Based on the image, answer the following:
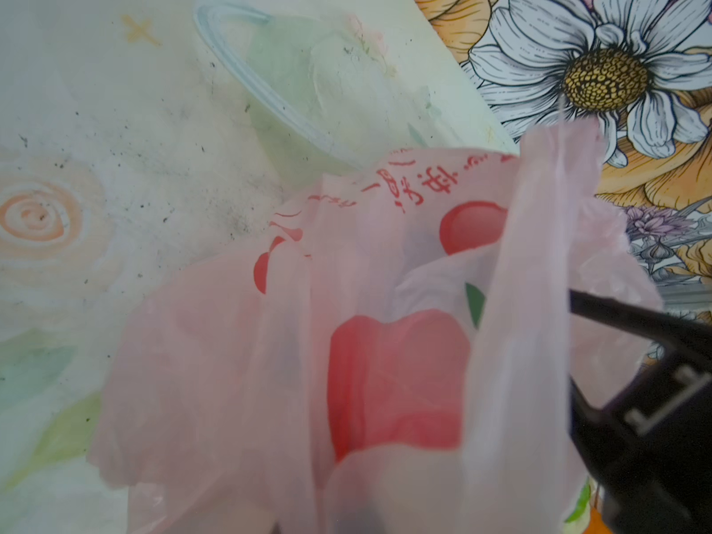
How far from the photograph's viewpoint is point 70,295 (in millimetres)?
146

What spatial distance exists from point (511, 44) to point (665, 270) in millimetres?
607

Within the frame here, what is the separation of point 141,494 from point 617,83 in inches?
25.61

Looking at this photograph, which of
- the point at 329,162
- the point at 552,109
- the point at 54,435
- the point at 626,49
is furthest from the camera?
the point at 552,109

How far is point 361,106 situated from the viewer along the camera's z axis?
1.016 feet

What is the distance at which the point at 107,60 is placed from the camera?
17.1 cm

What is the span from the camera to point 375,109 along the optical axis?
32.2 cm

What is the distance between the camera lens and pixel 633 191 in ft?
1.86

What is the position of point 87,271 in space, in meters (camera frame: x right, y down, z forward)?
(-0.146, 0.002, 0.151)

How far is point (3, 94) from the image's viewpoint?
13.9 centimetres

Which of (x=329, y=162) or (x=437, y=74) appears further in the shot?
(x=437, y=74)

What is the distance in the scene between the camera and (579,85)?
451 millimetres

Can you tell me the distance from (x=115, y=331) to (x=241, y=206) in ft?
0.35

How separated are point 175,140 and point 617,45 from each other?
53.2cm

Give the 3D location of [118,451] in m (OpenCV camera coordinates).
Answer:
(-0.119, 0.086, 0.143)

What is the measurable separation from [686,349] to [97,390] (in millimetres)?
252

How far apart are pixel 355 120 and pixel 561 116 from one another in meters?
0.38

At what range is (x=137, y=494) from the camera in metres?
0.15

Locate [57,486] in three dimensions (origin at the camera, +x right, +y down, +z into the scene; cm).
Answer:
(-14.2, 9.8, 13.4)

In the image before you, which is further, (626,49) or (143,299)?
(626,49)

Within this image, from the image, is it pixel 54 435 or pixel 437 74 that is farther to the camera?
pixel 437 74

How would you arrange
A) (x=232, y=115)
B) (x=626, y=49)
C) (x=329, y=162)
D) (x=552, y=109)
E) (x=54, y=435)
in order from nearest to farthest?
(x=54, y=435)
(x=232, y=115)
(x=329, y=162)
(x=626, y=49)
(x=552, y=109)

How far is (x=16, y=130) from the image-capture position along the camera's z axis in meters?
0.14
